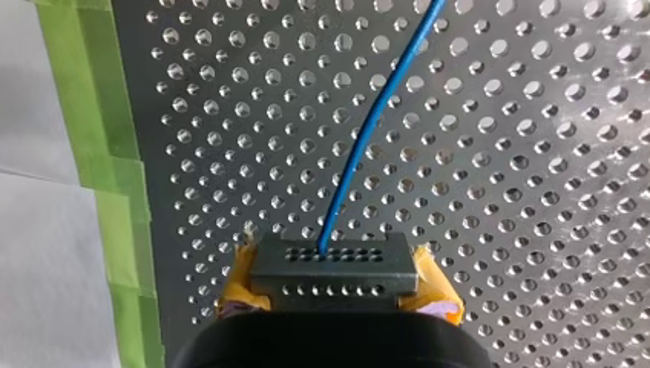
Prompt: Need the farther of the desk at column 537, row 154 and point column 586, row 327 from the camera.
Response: Point column 586, row 327, it's more distant.

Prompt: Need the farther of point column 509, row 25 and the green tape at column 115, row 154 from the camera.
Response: The green tape at column 115, row 154, it's more distant.

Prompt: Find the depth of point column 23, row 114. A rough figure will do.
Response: Approximately 31 centimeters.

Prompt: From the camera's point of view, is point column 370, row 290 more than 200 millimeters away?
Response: no

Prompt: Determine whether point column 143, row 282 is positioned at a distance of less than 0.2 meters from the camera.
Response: no

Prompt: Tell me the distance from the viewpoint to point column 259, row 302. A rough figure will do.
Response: Roughly 11 centimeters from the viewpoint.

